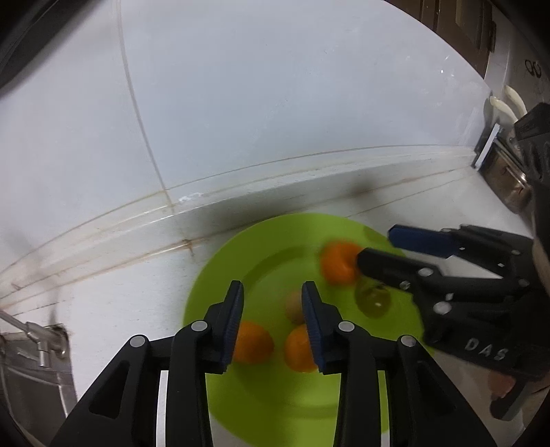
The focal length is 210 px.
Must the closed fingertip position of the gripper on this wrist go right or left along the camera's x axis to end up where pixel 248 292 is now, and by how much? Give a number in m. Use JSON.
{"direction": "left", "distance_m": 0.021}

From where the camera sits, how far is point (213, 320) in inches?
3.38

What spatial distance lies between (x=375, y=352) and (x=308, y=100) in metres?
0.181

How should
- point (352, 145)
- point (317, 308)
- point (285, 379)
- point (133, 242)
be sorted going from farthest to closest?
point (352, 145), point (133, 242), point (285, 379), point (317, 308)

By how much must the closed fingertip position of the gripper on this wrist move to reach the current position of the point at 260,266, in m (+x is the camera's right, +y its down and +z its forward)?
(-0.010, -0.006, 0.053)

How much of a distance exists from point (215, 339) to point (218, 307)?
0.023 metres

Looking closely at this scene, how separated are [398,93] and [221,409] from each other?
1.102 ft

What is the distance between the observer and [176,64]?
3.68 inches

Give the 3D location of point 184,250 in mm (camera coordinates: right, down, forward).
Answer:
(-91, 18, 205)

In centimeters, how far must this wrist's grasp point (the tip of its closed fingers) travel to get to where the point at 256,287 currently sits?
4.9

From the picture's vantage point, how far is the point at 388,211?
24.5cm

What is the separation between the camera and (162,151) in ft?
0.462

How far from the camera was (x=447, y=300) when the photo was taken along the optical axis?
0.063 m

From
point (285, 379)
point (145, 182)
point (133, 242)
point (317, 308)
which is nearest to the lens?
point (317, 308)

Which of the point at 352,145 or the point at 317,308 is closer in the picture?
the point at 317,308

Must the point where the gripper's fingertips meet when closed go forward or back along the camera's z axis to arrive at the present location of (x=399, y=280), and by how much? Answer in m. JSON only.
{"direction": "back", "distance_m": 0.034}

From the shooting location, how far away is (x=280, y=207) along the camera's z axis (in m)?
0.225

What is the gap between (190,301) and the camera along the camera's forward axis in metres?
0.152

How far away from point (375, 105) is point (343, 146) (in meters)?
0.062

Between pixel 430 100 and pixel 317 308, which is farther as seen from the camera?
pixel 430 100

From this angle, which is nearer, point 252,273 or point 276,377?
point 276,377

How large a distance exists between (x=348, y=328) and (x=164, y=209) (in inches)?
6.97

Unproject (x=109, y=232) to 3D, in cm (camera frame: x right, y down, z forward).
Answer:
(-15.9, -0.1, 16.2)

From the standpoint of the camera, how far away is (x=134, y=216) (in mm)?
169

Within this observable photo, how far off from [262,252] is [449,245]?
6.07 inches

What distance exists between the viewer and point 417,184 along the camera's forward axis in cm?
28.6

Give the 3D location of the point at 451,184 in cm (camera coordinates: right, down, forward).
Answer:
(36.0, -9.9, 30.4)
